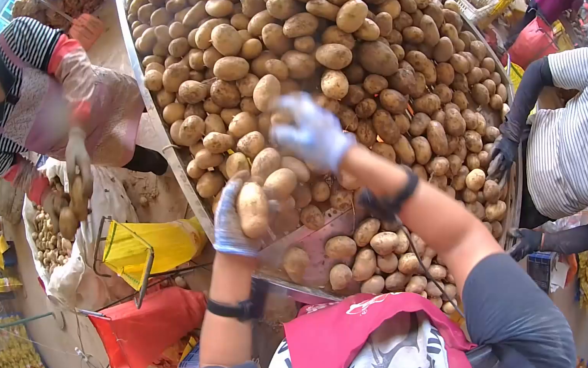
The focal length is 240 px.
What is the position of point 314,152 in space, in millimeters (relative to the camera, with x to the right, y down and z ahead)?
(25, -39, 295)

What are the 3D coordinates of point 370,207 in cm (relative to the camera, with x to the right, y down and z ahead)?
(10.9, 3.4, 32.3)

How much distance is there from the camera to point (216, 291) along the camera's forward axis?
31.2 centimetres

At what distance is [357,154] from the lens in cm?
28.8

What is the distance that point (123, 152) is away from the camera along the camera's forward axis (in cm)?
86.1

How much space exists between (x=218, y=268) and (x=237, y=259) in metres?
0.032

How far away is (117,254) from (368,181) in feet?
2.935

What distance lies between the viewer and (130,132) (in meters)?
0.887

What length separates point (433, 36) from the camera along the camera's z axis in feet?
1.438

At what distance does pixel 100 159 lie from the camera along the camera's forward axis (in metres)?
0.721

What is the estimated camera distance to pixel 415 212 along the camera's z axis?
0.282m

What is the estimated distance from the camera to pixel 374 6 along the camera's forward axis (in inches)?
17.36

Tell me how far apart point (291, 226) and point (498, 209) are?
1.776 ft

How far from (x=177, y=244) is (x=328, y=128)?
88.4 cm

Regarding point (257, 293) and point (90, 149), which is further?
point (90, 149)

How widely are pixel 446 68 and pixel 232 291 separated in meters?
0.696

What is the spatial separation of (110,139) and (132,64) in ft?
1.395

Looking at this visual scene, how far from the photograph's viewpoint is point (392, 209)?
0.971ft

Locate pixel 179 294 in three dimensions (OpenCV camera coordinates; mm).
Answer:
(-687, 672, 1201)
